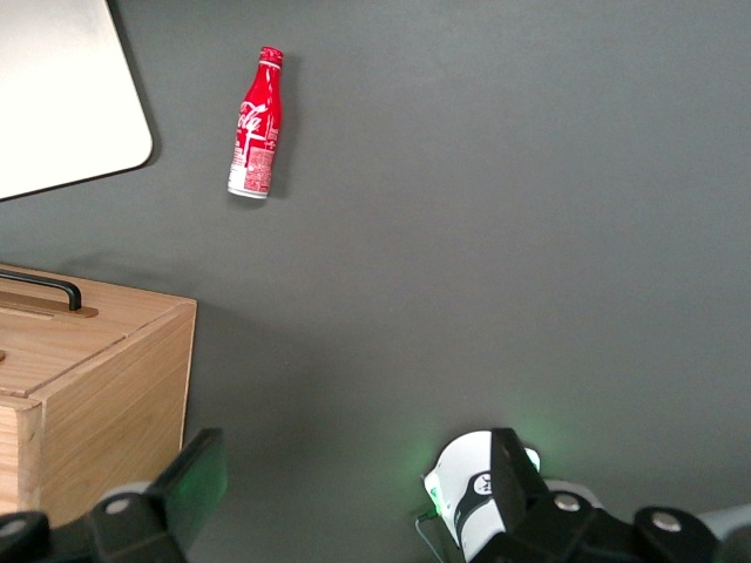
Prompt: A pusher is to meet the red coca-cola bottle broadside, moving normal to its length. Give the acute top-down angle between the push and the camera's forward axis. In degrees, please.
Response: 77°.

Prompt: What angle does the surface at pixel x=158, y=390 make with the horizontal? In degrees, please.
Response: 88°.

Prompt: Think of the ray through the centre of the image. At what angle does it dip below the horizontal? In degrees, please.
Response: 78°.

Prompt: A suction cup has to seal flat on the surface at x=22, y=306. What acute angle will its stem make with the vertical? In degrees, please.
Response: 90°.

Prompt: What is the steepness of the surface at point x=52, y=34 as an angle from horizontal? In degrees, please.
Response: 1°.

